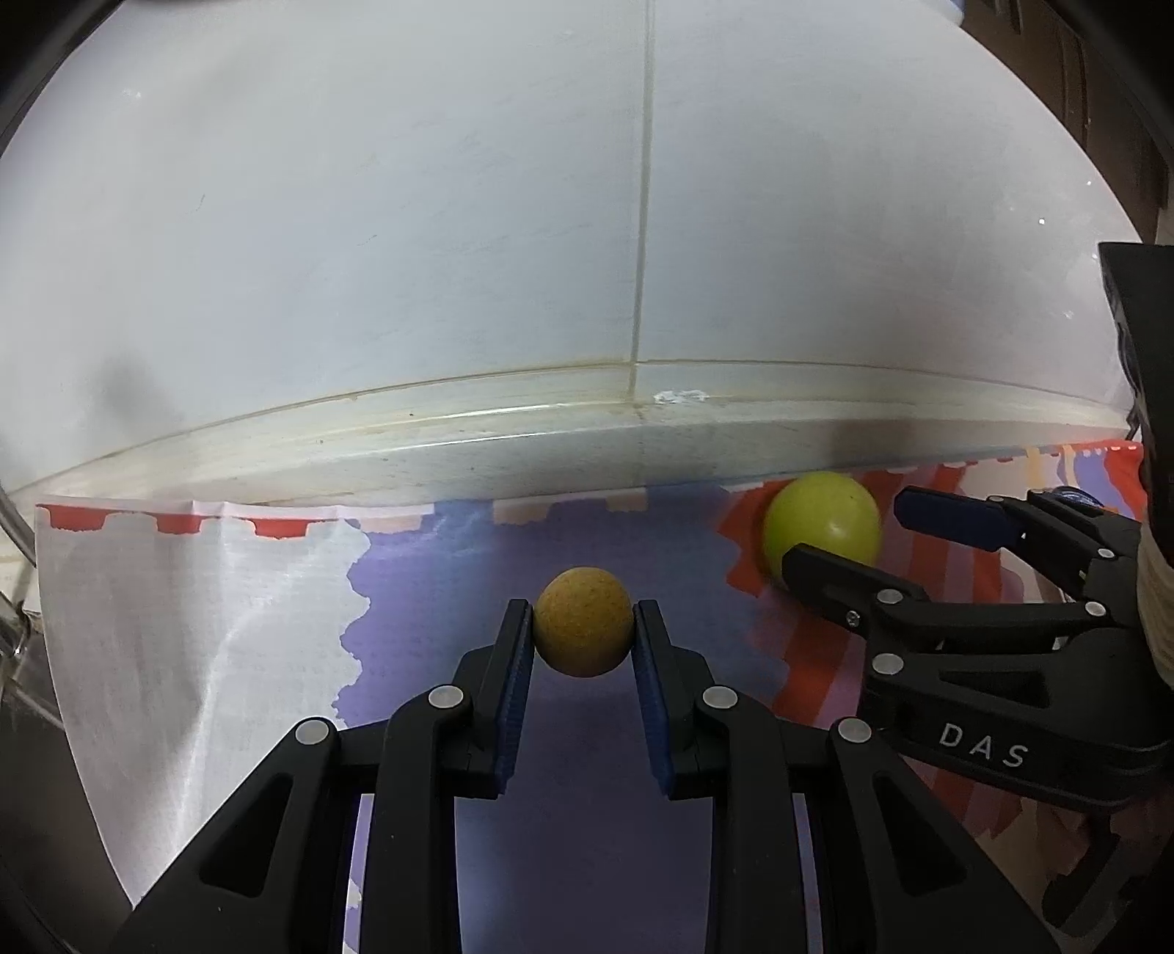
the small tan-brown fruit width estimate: 0.024 m.
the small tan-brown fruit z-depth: 0.104 m.
